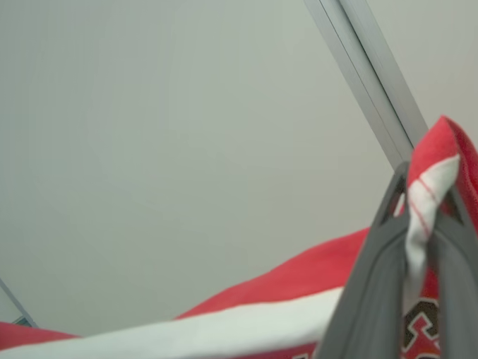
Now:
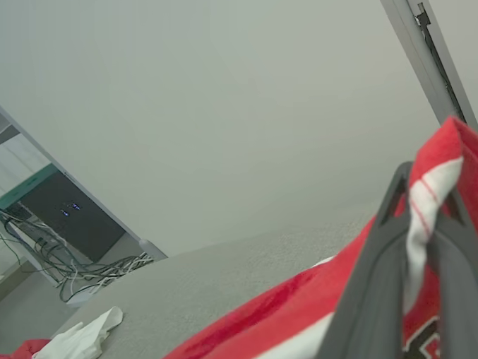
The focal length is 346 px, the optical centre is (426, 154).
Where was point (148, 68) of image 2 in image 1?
[150, 265]
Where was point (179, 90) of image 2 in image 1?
[180, 288]
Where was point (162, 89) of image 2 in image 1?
[162, 285]
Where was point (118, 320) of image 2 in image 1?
out of view
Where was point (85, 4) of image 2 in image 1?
[97, 200]
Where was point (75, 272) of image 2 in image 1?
out of view
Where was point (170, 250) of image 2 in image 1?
out of view
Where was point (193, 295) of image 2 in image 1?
out of view
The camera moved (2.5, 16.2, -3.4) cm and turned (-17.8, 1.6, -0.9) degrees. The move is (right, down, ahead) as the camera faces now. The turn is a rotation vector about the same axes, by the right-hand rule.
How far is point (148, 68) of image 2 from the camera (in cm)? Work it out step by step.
Match in image 1: (150, 265)
Lens distortion: too large to triangulate
Estimated depth: about 64.2 cm
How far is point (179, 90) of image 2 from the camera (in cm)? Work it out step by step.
Match in image 1: (180, 288)
Lens distortion: too large to triangulate
Estimated depth: about 65.8 cm
